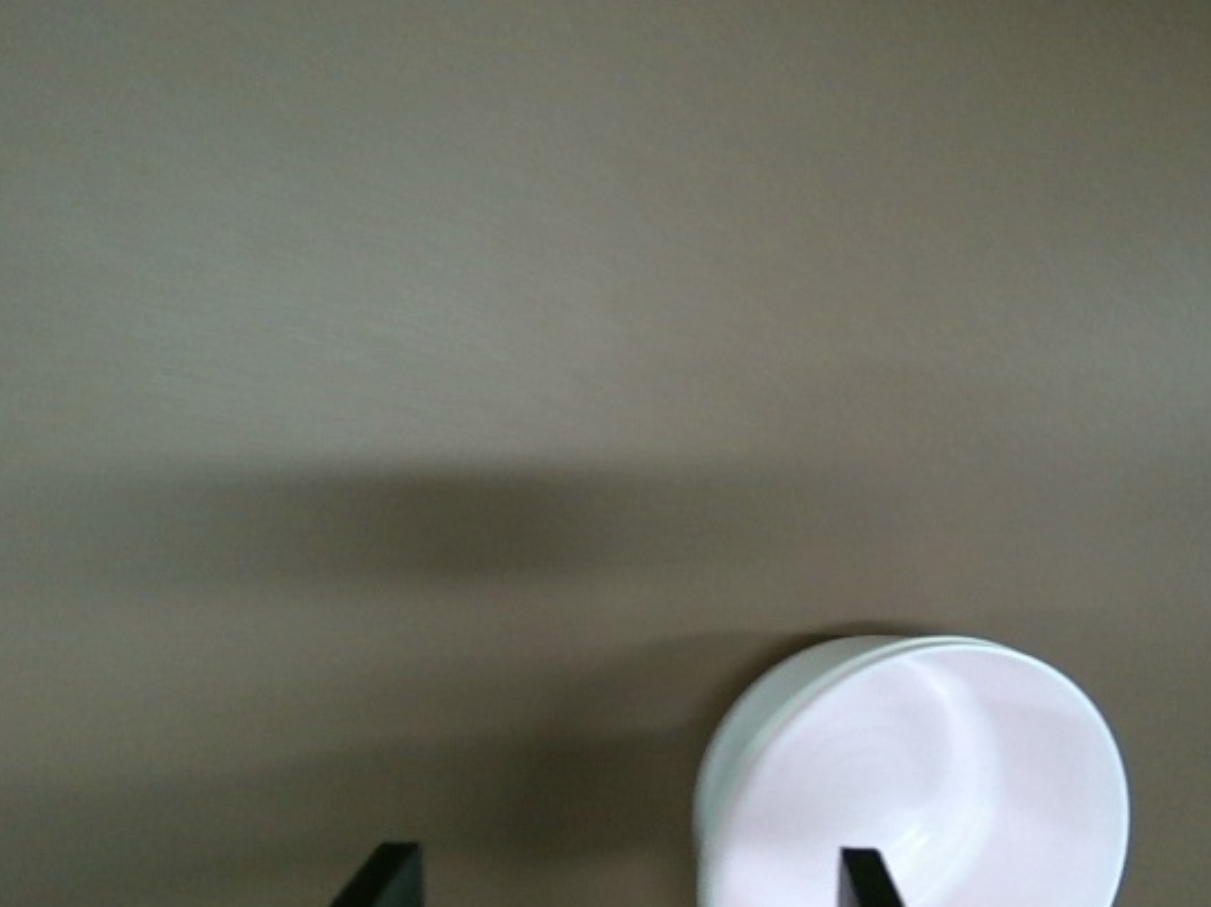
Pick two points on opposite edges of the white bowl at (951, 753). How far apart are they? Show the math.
Actual size ≈ 12.1 cm
Edges: (700, 891), (1121, 769)
Size in pixels = √((1121 - 700)² + (891 - 769)²) = 438 px
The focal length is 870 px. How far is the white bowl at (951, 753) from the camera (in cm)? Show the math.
Distance = focal length × actual size / size in pixels = 870 × 12.1 / 438 = 24.0 cm
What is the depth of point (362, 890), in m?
0.14
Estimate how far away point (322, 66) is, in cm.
19.9
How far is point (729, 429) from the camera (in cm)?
24.0
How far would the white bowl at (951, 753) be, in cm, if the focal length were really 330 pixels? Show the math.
Distance = focal length × actual size / size in pixels = 330 × 12.1 / 438 = 9.1 cm
